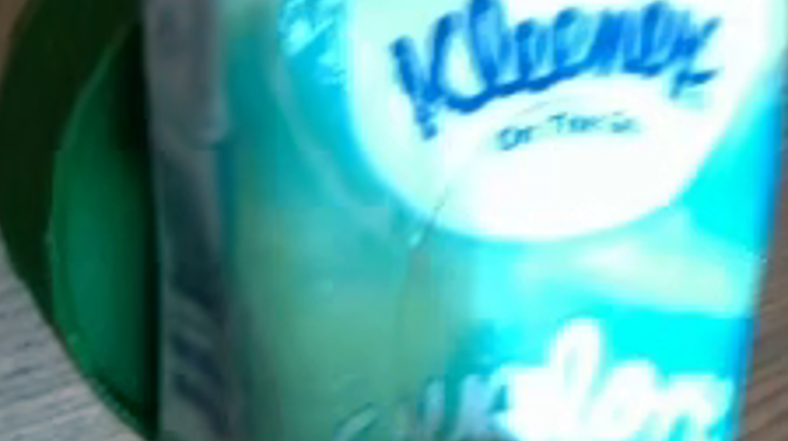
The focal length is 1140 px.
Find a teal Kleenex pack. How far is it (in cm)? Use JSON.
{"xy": [467, 68], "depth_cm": 8.1}
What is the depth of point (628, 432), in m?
0.10
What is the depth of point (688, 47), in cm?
8.9
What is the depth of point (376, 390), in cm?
8.7
